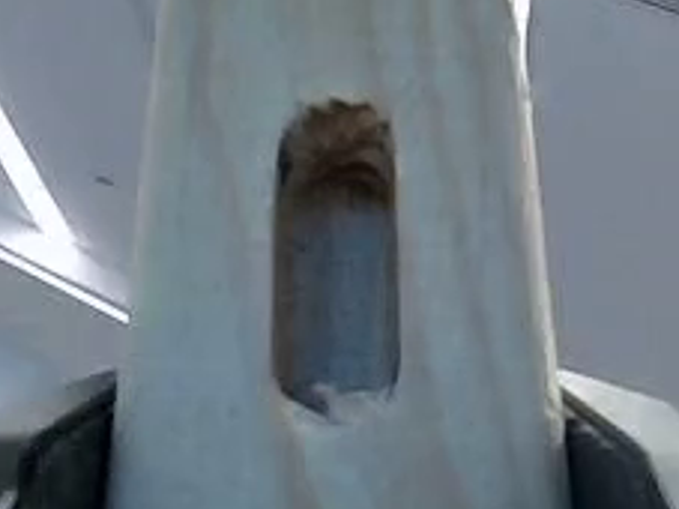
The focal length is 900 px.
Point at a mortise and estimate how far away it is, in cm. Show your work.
Location: (336, 235)
Endpoints: (273, 257), (396, 257)
Size in the image = 396 - 273 = 123 px
Physical size ≈ 1.2 cm
Distance = focal length · physical size / size in the image = 900 · 1.2 / 123 = 8.8 cm
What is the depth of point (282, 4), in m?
0.098
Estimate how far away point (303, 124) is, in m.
0.094
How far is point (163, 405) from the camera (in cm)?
8.2
